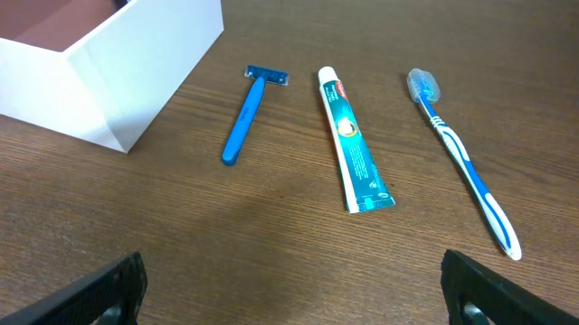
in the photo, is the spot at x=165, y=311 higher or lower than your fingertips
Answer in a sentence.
The spot at x=165, y=311 is lower in the photo.
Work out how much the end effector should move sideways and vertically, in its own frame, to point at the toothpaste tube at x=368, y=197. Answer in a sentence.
Aligning the claw with the toothpaste tube at x=368, y=197 in the gripper's frame takes 2.3 in right and 1.7 in down.
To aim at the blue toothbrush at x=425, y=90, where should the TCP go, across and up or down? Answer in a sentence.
To line the gripper up with the blue toothbrush at x=425, y=90, it should move 5.2 in right and 0.6 in up.
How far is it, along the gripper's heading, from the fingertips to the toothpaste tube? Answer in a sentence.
The fingertips would draw even with the toothpaste tube after a forward move of 4.5 in.
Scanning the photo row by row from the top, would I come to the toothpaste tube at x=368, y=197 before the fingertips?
Yes.
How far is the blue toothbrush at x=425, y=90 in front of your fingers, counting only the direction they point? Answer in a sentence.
For the fingertips to be even with the blue toothbrush at x=425, y=90, the arm must advance 8.5 in.
